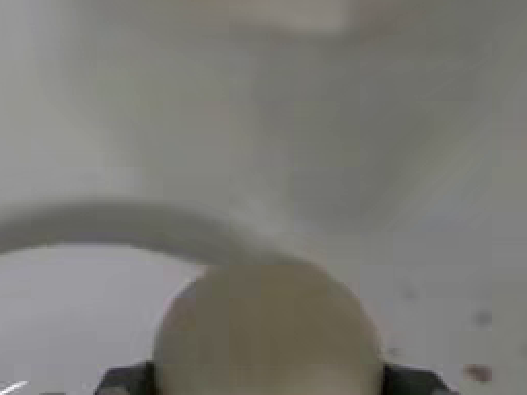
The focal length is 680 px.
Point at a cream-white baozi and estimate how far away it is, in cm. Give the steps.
Pixel: (264, 350)
Endpoints: (153, 352), (381, 352)
Size in pixels = 381 - 153 = 228 px
Physical size ≈ 7.7 cm
Distance = focal length × physical size / size in pixels = 680 × 7.7 / 228 = 23.0 cm
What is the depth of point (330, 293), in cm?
23.0
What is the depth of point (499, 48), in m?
0.387
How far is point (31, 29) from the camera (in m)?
0.357
